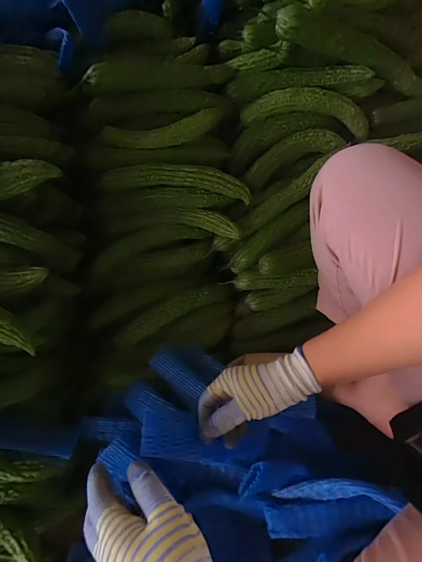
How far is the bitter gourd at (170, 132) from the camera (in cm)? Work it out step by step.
Opposite edges: (103, 139), (222, 117)
Real size: about 22.8 cm
Apparent size = sqrt((222 - 103)^2 + (139 - 117)^2) = 121 px
Focal length: about 320 px
Depth = focal length * real size / apparent size = 320 * 22.8 / 121 = 60.3 cm
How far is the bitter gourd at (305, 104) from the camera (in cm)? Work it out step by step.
Opposite edges: (242, 110), (368, 126)
Real size: about 24.7 cm
Apparent size = sqrt((368 - 242)^2 + (126 - 110)^2) = 127 px
Depth = focal length * real size / apparent size = 320 * 24.7 / 127 = 62.2 cm
